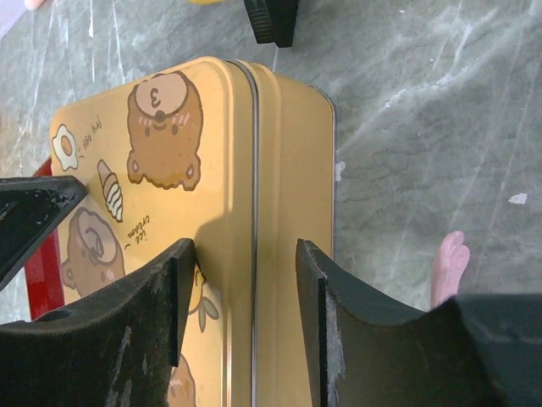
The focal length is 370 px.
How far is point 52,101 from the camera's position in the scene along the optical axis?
0.415 meters

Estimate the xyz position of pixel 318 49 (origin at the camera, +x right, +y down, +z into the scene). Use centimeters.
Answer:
(2.5, -8.0, 19.1)

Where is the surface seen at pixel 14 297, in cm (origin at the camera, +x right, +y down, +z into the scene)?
(-37.7, 13.7, 52.3)

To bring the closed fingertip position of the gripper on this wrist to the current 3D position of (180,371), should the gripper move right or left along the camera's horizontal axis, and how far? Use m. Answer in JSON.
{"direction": "left", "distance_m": 0.030}

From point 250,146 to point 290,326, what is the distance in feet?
0.252

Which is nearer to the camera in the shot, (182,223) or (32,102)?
(182,223)

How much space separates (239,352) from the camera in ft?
0.458

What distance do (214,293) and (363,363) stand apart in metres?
0.093

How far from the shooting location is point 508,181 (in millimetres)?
140

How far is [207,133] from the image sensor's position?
142 mm

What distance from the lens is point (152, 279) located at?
9.8 cm

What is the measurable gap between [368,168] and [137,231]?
0.118 meters

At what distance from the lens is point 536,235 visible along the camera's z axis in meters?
0.135

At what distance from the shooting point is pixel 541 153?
0.134m

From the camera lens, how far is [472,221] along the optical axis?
148 mm

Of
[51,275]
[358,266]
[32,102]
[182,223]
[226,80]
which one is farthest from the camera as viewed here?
[32,102]

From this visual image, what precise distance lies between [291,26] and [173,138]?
0.091m

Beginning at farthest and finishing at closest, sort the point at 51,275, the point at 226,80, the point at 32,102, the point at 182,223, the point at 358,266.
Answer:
1. the point at 32,102
2. the point at 51,275
3. the point at 358,266
4. the point at 182,223
5. the point at 226,80

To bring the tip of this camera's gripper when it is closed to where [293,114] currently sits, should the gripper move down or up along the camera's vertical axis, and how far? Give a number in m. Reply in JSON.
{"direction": "up", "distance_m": 0.056}

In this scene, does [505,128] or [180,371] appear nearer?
[505,128]

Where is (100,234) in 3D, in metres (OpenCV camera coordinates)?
(-0.102, 0.018, 0.214)

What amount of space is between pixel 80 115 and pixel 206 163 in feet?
0.400

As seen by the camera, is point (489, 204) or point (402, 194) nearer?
point (489, 204)

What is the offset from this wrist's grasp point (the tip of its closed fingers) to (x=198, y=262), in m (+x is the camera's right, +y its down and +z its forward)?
(-0.019, 0.006, 0.000)

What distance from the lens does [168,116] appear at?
159mm

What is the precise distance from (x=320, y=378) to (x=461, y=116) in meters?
0.117

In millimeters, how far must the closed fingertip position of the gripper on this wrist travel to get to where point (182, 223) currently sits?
30
